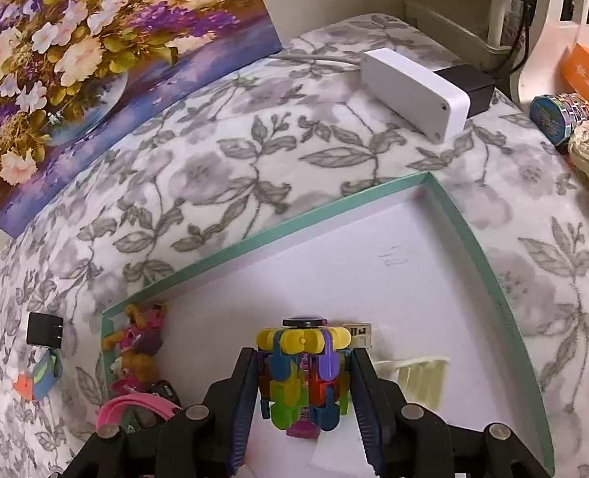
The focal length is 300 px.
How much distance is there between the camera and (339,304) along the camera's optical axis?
199 mm

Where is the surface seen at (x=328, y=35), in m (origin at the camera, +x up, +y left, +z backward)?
(0.294, -0.046, -0.357)

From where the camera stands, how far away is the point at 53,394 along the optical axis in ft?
0.77

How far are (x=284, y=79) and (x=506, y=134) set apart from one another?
0.25 metres

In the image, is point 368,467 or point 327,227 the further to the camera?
point 327,227

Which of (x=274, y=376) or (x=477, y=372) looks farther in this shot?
(x=477, y=372)

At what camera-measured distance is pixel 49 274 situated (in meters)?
0.29

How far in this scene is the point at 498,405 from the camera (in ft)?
0.46

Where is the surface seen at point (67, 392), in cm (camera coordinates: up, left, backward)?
(-15.9, 25.6, -23.0)

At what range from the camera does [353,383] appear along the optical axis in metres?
0.10

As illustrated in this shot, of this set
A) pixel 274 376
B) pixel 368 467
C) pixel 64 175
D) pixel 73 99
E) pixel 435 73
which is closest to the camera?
pixel 274 376

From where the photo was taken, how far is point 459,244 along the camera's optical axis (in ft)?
0.61

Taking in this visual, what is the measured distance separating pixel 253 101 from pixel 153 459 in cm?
34.1

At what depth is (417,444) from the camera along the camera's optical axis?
0.06 metres

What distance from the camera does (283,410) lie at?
9.7cm

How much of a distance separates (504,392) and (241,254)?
0.21m

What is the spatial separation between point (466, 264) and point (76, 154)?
0.51 m

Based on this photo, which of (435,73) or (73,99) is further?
(73,99)

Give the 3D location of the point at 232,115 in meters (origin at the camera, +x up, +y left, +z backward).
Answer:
(0.142, 0.070, -0.317)

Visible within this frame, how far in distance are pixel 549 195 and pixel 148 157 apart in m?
0.42

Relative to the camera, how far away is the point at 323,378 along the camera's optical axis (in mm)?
98

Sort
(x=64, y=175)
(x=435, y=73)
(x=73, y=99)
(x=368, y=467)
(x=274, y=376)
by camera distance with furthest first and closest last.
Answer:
(x=64, y=175) > (x=73, y=99) > (x=435, y=73) > (x=368, y=467) > (x=274, y=376)

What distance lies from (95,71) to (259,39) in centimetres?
22.2
